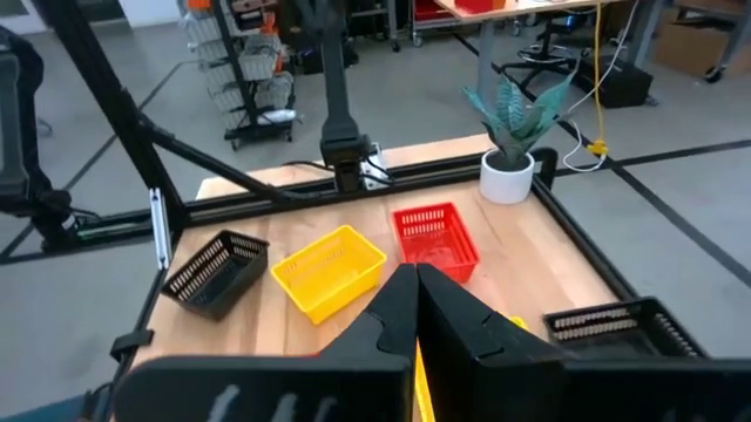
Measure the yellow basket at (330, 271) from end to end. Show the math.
Actual size: about 15.2 cm
Edges: (291, 297), (372, 245)
Size in the image = sqrt((372 - 291)^2 + (297 - 245)^2) = 96 px
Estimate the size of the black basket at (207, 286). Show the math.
Actual size: about 15.2 cm
Edges: (186, 308), (250, 238)
Size in the image = sqrt((250 - 186)^2 + (308 - 238)^2) = 95 px
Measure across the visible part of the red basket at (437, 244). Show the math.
Actual size: about 11.8 cm
Edges: (402, 253), (468, 237)
Size in the image = sqrt((468 - 402)^2 + (253 - 237)^2) = 68 px
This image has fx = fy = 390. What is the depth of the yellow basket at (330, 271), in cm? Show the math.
Distance from the camera = focal length * actual size / size in the image = 390 * 15.2 / 96 = 61.8 cm
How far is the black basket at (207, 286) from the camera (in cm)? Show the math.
Distance from the camera = focal length * actual size / size in the image = 390 * 15.2 / 95 = 62.4 cm
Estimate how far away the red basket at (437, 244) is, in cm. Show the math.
Distance from the camera = focal length * actual size / size in the image = 390 * 11.8 / 68 = 67.7 cm
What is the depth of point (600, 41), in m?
3.19
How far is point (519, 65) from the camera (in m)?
3.11
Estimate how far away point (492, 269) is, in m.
0.62
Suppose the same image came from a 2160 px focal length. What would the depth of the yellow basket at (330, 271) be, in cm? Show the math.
Distance from the camera = focal length * actual size / size in the image = 2160 * 15.2 / 96 = 342.0 cm
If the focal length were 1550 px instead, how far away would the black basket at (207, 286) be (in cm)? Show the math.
Distance from the camera = focal length * actual size / size in the image = 1550 * 15.2 / 95 = 248.0 cm
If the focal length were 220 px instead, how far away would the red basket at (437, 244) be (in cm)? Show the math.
Distance from the camera = focal length * actual size / size in the image = 220 * 11.8 / 68 = 38.2 cm
